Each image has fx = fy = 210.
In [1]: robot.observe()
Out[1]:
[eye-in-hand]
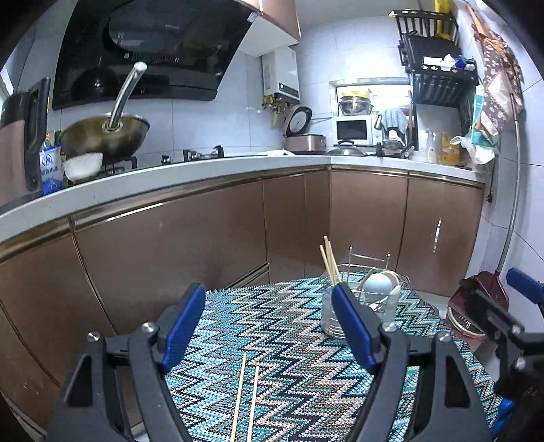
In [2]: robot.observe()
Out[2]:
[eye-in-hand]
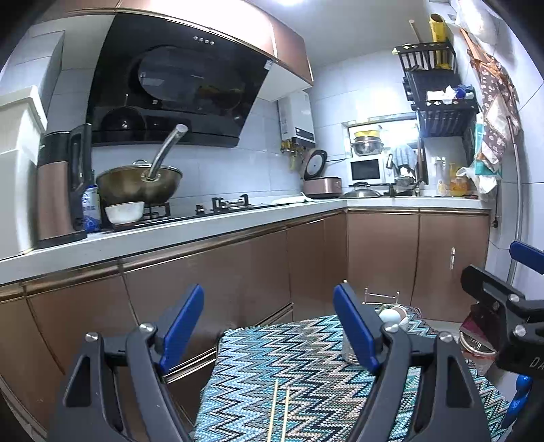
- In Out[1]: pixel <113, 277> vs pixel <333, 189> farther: Pixel <333, 189>
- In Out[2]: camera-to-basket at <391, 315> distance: 328 millimetres
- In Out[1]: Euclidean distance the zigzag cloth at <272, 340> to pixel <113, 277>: 361 millimetres
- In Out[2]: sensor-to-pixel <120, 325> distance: 344 millimetres
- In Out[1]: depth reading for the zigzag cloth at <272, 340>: 377 millimetres
